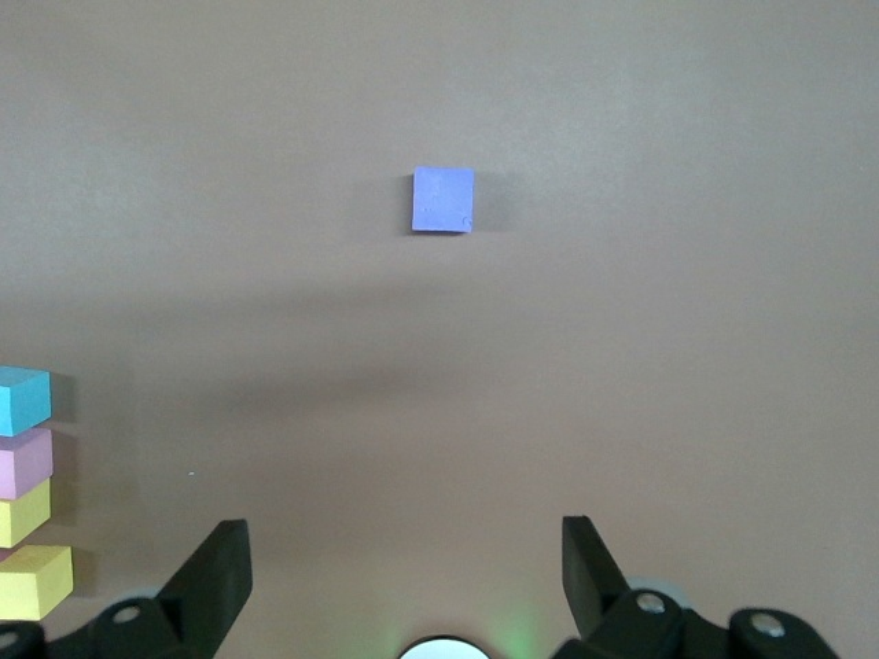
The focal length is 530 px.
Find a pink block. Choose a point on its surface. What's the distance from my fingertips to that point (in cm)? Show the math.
Where the fingertips would meet: pixel (407, 525), depth: about 16.4 cm
Pink block: pixel (25, 453), depth: about 62.1 cm
Ahead = object depth - fingertip depth = 62.1 - 16.4 = 45.7 cm
Right of the fingertips: about -48.2 cm
Down from the fingertips: about 8.4 cm
Total distance = sqrt(ahead^2 + right^2 + down^2) = sqrt(45.7^2 + (-48.2)^2 + 8.4^2) = 66.9 cm
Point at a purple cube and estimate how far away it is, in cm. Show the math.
Location: (444, 188)
Edges: (442, 230), (444, 167)
Size in the image = sqrt((444 - 442)^2 + (230 - 167)^2) = 63 px
Physical size: about 6.2 cm
Distance from the camera = focal length * physical size / size in the image = 530 * 6.2 / 63 = 52.2 cm
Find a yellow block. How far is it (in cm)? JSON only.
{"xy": [37, 573], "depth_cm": 64.9}
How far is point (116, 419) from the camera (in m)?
0.653
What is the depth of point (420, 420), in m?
0.646
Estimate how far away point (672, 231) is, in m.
0.589
